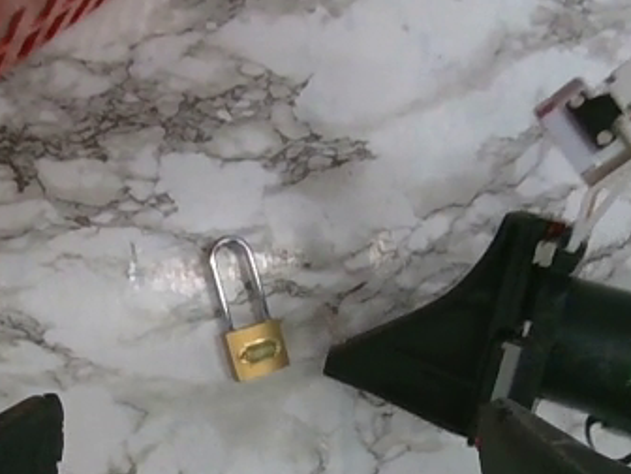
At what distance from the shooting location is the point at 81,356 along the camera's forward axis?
0.347m

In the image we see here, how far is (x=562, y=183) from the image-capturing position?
0.491 meters

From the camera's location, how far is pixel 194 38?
1.290ft

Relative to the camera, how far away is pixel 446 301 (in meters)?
0.329

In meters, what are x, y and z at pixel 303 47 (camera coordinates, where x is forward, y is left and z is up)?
(0.420, 0.007, 0.103)

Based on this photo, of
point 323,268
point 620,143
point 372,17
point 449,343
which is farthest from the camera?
point 372,17

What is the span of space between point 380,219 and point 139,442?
182 millimetres

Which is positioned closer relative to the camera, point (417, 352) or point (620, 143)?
point (620, 143)

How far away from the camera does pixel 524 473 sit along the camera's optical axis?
11.6cm

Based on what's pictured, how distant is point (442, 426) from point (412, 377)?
26 millimetres

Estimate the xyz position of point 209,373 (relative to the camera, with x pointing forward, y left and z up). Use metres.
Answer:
(0.372, 0.054, -0.070)

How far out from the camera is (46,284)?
34.4 cm

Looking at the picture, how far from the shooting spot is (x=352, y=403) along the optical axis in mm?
405

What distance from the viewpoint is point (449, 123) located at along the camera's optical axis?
45.7 cm

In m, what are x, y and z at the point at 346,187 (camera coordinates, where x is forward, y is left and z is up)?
(0.421, -0.017, 0.027)

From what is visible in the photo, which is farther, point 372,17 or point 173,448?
point 372,17

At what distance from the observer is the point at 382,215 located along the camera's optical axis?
16.88 inches

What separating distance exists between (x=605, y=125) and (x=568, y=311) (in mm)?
75

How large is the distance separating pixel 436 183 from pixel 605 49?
0.574 ft

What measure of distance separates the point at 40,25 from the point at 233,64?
4.82 inches

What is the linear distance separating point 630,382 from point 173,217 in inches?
8.88

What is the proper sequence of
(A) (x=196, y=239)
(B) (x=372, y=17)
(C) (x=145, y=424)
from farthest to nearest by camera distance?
(B) (x=372, y=17) → (A) (x=196, y=239) → (C) (x=145, y=424)

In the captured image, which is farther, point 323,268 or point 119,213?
point 323,268
